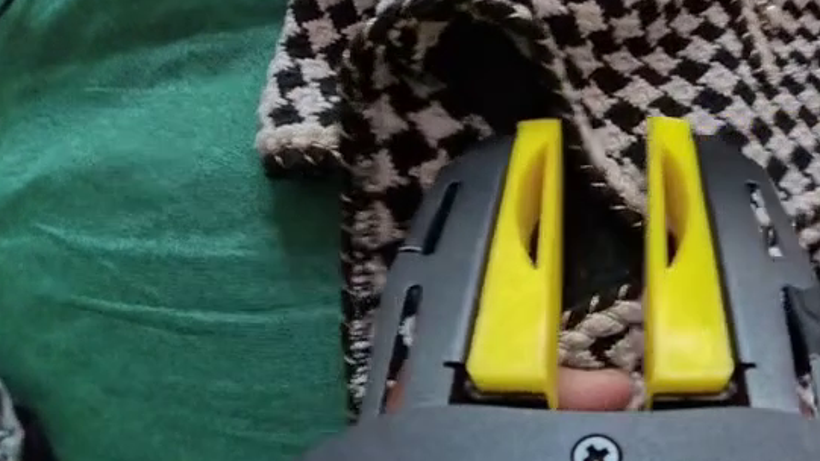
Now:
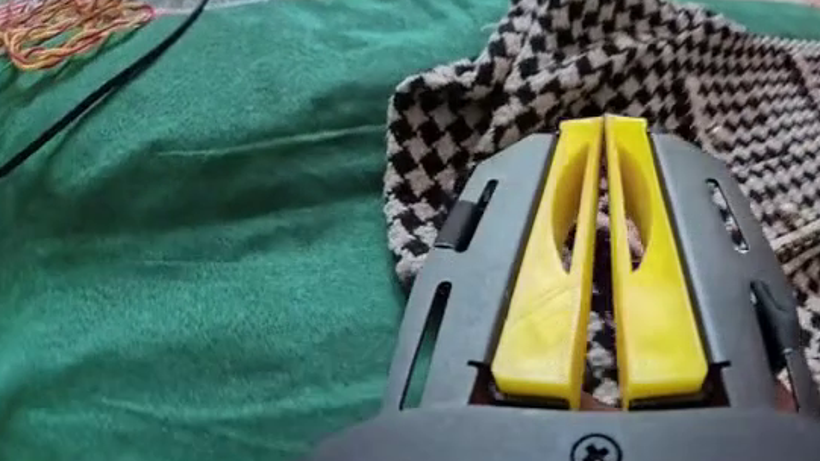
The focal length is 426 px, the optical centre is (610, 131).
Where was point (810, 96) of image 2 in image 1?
out of view
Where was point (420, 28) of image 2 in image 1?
out of view
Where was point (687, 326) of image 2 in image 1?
moved
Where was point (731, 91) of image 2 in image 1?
out of view
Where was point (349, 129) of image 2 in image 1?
out of view
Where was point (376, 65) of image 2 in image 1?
out of view
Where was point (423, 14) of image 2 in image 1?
out of view
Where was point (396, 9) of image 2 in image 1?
out of view
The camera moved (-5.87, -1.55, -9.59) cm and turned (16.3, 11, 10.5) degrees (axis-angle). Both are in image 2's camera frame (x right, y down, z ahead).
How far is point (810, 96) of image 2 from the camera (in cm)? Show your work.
In image 1: out of view, so can't triangulate
Depth by eye ≈ 49.0 cm
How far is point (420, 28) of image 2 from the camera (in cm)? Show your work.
In image 1: out of view, so can't triangulate
Depth by eye ≈ 33.1 cm
